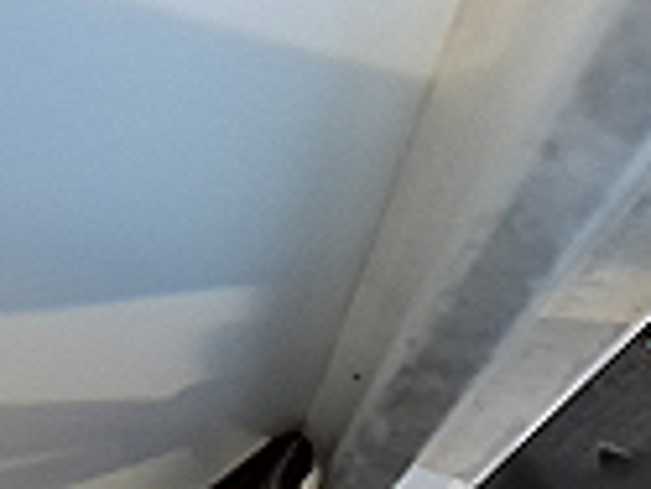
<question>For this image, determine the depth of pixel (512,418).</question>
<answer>Approximately 16.1 centimeters.</answer>
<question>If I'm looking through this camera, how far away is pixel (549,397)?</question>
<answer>Approximately 15.1 centimeters.</answer>
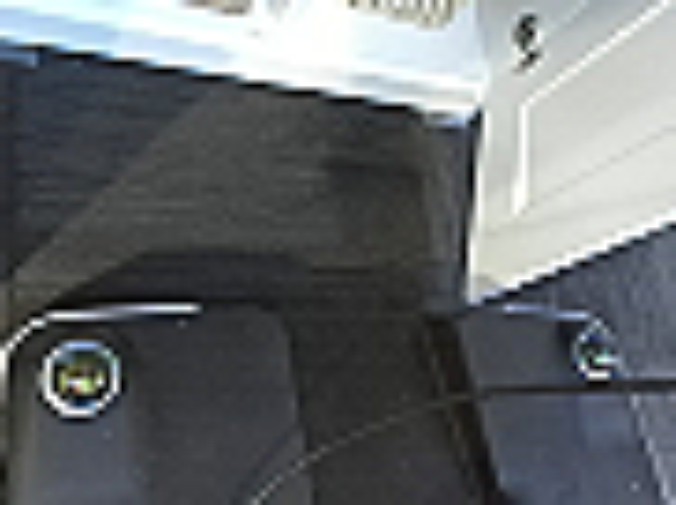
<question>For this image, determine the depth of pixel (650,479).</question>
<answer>Approximately 71.2 centimeters.</answer>
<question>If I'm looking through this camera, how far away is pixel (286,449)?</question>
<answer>Approximately 54.0 centimeters.</answer>
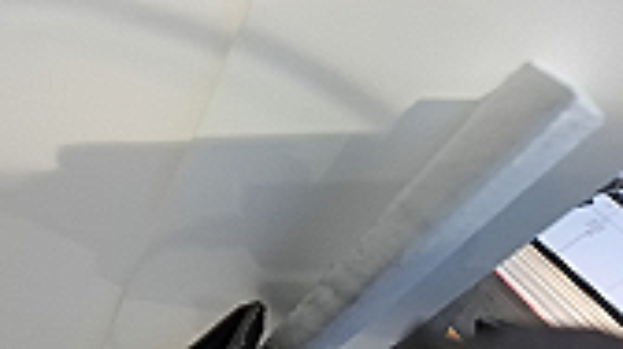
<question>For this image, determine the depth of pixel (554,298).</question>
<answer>Approximately 247.9 centimeters.</answer>
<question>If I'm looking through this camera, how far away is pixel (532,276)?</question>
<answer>Approximately 259.7 centimeters.</answer>
